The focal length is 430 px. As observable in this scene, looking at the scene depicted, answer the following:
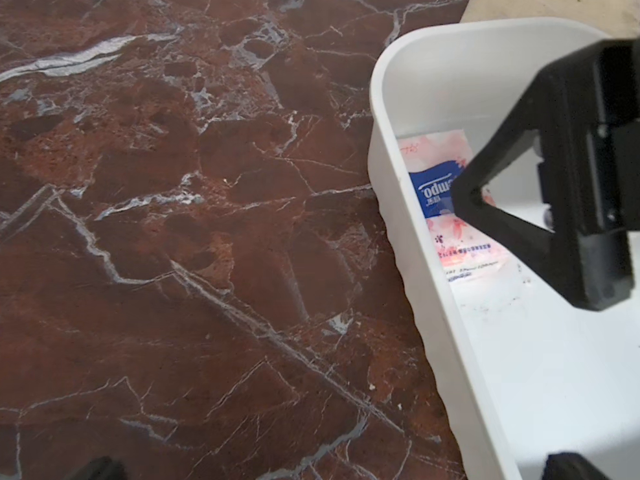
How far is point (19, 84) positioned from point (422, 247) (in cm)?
25.6

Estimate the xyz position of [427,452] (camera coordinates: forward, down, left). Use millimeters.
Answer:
(203, 92, -50)

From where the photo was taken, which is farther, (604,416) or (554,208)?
(604,416)

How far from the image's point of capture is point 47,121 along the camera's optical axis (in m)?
0.256

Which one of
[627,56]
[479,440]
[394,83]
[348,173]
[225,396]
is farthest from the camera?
[348,173]

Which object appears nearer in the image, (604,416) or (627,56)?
(627,56)

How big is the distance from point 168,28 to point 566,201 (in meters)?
0.276

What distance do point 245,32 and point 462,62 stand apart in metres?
0.151

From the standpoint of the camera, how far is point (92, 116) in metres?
0.261

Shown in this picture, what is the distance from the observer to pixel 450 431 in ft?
0.681

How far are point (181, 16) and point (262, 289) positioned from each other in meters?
0.197

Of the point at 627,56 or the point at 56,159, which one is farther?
the point at 56,159

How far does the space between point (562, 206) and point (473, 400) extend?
0.071 m

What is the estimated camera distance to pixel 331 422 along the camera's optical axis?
205 millimetres

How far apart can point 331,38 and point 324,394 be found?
22.8 cm

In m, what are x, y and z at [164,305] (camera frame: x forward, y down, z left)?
(0.219, 0.030, 0.077)

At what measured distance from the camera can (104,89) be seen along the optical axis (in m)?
0.270

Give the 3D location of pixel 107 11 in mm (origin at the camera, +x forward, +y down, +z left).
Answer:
(297, -145, 143)

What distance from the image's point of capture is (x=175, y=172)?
25.1 centimetres

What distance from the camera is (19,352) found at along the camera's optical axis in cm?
20.4

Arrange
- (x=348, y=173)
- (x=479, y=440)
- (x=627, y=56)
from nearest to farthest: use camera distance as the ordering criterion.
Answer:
(x=627, y=56) < (x=479, y=440) < (x=348, y=173)

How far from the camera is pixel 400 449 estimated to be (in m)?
0.203

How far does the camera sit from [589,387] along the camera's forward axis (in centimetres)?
21.9
